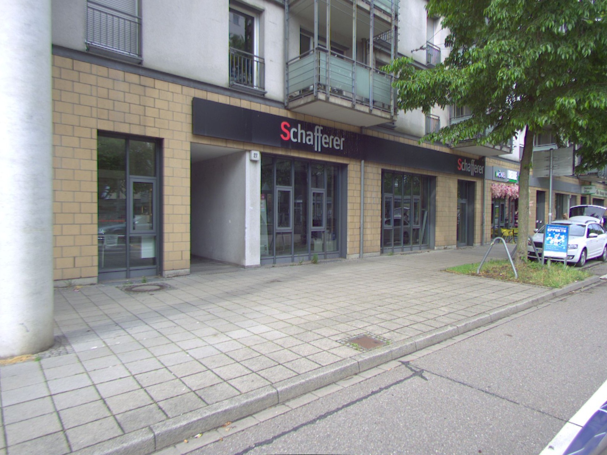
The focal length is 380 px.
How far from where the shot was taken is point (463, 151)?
1659 centimetres

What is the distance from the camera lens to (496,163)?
18.7 meters

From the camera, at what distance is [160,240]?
340 inches

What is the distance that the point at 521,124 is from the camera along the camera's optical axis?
8867 millimetres

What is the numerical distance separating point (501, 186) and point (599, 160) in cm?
906

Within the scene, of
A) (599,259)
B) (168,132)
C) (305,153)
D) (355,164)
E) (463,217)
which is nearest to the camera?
(168,132)

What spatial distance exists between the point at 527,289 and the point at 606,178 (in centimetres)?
2903

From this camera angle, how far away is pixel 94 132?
740 cm

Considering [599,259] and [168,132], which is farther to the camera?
[599,259]

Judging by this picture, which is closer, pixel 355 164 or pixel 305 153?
pixel 305 153

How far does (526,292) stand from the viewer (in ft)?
23.7

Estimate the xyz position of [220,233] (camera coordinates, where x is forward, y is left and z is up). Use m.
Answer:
(10.86, 2.36, -0.17)

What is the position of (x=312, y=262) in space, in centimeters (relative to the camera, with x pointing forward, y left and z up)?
(1103, -27, -99)

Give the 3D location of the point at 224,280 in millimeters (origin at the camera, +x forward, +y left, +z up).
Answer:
(8082, 1680, -1083)

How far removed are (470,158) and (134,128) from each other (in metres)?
14.1

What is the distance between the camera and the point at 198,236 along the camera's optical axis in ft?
39.4

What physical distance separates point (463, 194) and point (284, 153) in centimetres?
1207

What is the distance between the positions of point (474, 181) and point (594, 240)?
19.3 ft

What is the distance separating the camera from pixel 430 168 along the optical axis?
14752 mm

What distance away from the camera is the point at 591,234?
1272cm

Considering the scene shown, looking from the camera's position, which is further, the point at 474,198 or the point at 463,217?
the point at 463,217

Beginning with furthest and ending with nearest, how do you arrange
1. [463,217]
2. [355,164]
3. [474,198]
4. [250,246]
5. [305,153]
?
[463,217] → [474,198] → [355,164] → [305,153] → [250,246]

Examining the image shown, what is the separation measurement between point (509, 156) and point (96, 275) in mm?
20037
